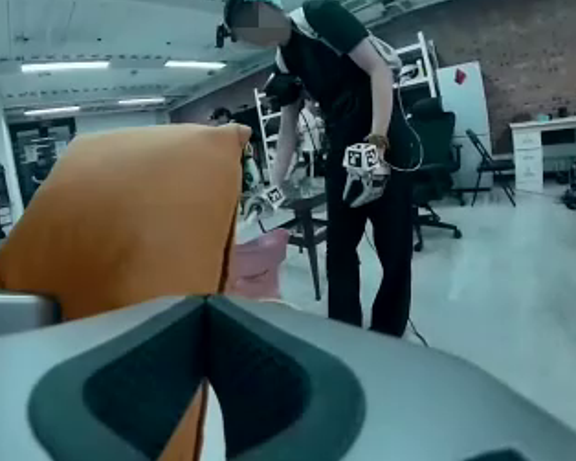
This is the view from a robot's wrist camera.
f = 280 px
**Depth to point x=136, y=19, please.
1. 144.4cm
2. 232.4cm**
2

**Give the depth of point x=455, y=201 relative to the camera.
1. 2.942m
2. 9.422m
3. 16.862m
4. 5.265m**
1

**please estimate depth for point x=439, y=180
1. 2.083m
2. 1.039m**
1

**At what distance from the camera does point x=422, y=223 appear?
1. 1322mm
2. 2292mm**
2

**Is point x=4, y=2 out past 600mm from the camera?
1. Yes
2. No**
1

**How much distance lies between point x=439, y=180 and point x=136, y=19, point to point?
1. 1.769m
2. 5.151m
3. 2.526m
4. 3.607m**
4

